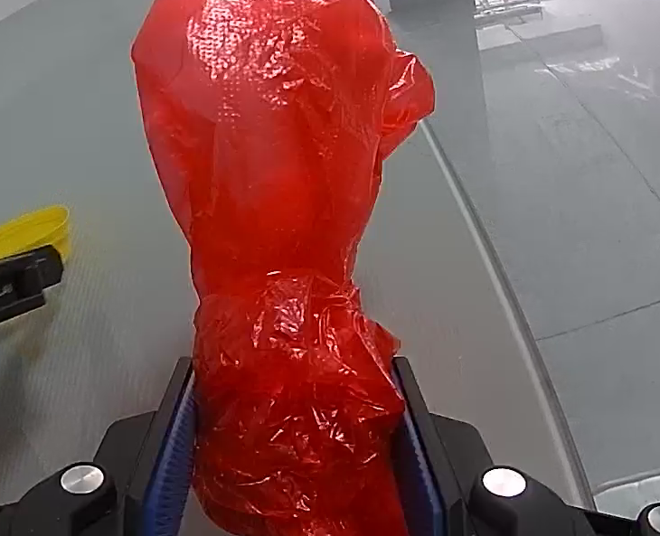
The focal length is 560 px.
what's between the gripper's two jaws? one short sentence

A crumpled red plastic bag is between the jaws.

Given the crumpled red plastic bag seen at (289, 193) and the spot at (612, 51), return the one farther from the camera. Use a full sentence.

Comparing the crumpled red plastic bag seen at (289, 193) with the spot at (612, 51), the object at greater depth is the spot at (612, 51).

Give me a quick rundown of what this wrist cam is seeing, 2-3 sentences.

A black gripper with blue inner pads is holding a crumpled, shiny red plastic bag over a grey surface. Part of a yellow object and a black piece next to it show at the left edge. Glossy grey floor with thin seam lines is visible on the right.

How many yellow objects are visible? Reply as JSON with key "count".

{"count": 1}

